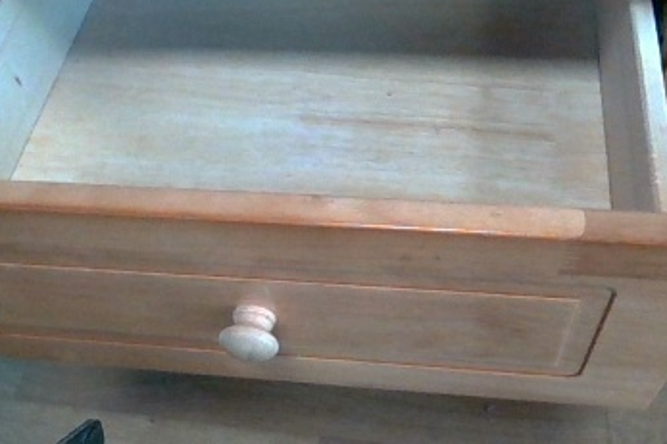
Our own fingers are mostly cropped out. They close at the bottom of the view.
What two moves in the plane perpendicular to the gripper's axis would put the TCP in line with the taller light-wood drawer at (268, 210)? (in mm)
You'd move 35 mm to the left and 49 mm down.
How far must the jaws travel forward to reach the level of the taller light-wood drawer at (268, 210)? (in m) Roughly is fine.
Around 0.17 m forward.
